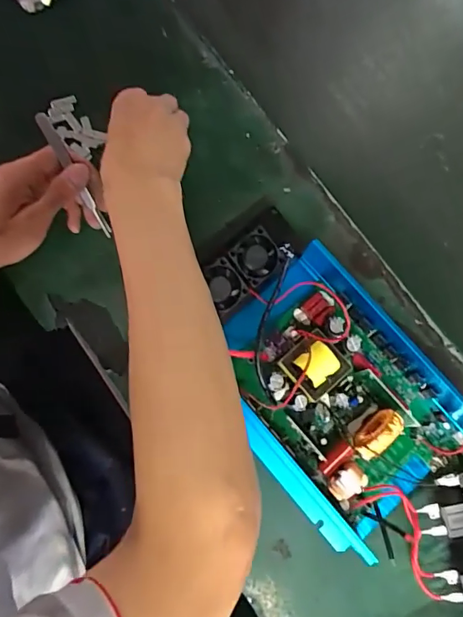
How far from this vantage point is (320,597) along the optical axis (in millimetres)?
374

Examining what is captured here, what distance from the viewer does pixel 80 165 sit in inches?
14.44

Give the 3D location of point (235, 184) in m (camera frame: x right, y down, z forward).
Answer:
(0.004, -0.128, 0.460)

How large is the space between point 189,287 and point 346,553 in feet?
0.898

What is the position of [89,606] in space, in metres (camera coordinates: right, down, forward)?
(-0.061, 0.128, 0.190)

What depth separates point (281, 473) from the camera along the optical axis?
15.02 inches

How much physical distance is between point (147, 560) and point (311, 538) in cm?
22.2

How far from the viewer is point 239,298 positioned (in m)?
0.386

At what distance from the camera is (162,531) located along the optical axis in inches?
8.51

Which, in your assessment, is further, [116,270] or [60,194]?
[116,270]

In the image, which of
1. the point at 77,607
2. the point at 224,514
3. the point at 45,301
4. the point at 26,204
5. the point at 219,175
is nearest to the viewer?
the point at 77,607

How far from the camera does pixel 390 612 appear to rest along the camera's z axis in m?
0.374

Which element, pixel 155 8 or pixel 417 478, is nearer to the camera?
pixel 417 478

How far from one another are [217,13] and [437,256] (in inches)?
15.18

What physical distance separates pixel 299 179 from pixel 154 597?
38.5 cm

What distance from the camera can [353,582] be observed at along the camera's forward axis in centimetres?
38.0

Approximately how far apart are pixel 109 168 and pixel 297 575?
36.4cm

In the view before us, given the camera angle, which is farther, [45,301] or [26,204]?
[45,301]

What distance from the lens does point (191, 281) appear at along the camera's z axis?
0.994ft

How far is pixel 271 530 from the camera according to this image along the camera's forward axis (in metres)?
0.381

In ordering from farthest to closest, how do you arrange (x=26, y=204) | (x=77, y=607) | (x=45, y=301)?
(x=45, y=301), (x=26, y=204), (x=77, y=607)

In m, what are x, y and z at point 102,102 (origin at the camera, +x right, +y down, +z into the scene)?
(-0.162, -0.259, 0.557)

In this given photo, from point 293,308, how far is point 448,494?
8.04 inches
